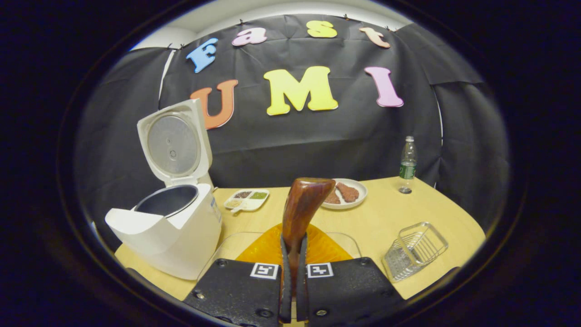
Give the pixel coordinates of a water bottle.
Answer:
(407, 165)

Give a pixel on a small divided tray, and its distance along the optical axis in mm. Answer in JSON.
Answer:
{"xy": [247, 200], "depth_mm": 536}

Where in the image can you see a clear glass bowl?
(231, 250)

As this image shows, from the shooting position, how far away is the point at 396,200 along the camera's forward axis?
40.1 cm

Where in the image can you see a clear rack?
(414, 250)

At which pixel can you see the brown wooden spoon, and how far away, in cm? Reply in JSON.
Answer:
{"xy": [305, 204], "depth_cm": 9.4}

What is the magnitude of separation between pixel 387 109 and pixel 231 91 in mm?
843

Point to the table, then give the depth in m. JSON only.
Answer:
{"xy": [381, 218], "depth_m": 0.339}

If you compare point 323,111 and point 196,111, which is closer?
point 196,111

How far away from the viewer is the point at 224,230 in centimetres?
36.7

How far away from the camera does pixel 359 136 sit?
2.202 feet

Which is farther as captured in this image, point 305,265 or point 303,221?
point 303,221

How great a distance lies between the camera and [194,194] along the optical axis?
0.984 ft

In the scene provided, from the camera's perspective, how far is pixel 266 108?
0.67 metres

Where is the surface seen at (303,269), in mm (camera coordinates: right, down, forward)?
(7, 68, 64)

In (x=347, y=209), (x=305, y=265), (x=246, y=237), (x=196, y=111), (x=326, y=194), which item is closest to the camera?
(x=305, y=265)

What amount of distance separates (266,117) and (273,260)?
70.0 cm

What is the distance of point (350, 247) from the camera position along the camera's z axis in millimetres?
262

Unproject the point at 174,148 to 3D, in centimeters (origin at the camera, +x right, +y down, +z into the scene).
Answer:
(-33.6, -5.5, 31.2)

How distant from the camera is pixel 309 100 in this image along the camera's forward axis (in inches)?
26.17

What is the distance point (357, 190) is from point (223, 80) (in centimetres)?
90.0

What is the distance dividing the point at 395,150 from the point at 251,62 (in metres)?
0.98

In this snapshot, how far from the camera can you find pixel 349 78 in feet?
1.99
